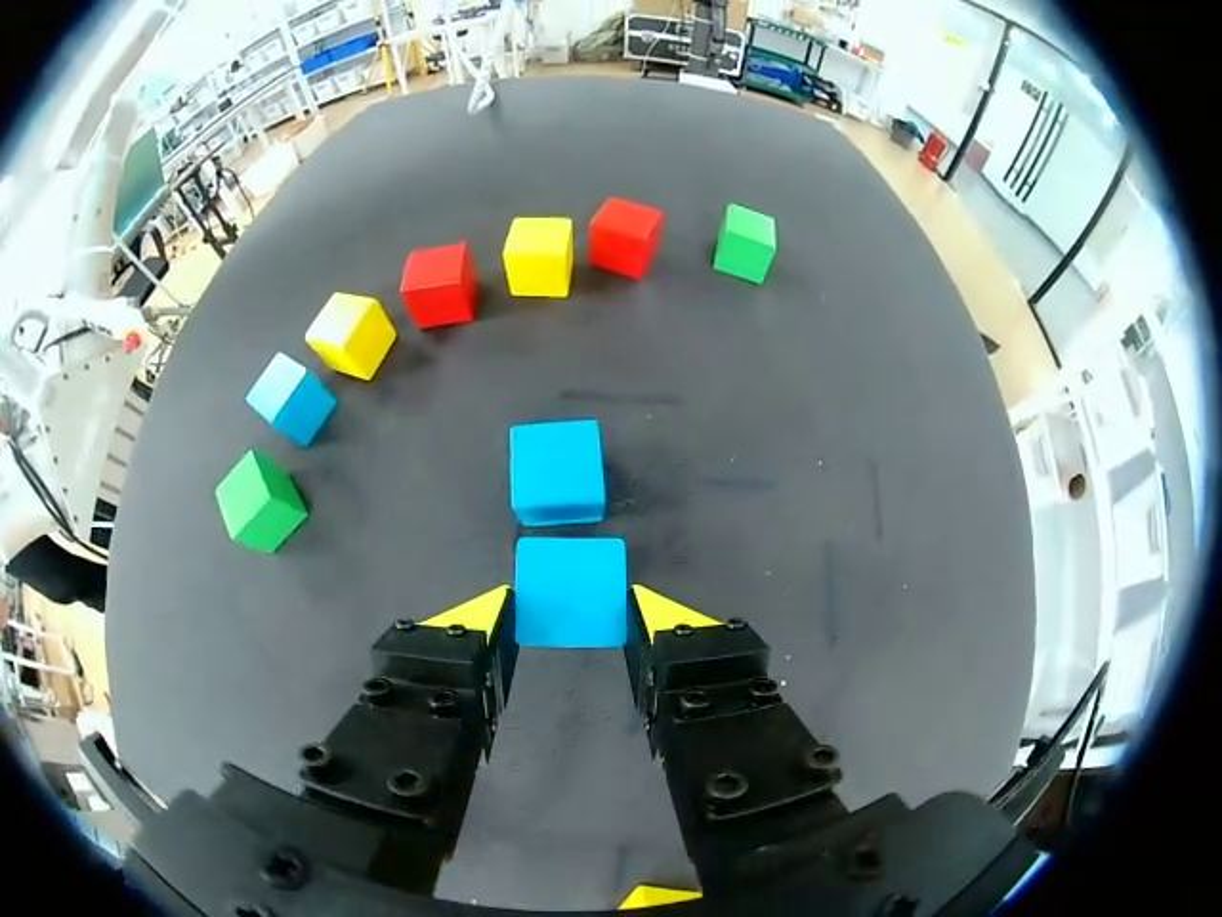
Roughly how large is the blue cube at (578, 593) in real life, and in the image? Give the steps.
Physical size ≈ 2.8 cm
Endpoints: (514, 593), (627, 593)
Apparent size = 627 - 514 = 113 px
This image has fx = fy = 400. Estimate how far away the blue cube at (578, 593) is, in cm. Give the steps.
Depth = focal length * physical size / apparent size = 400 * 2.8 / 113 = 9.9 cm
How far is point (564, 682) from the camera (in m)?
0.129
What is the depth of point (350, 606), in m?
0.137
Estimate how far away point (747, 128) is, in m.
0.298
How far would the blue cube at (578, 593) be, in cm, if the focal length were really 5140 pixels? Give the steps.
Depth = focal length * physical size / apparent size = 5140 * 2.8 / 113 = 127.4 cm
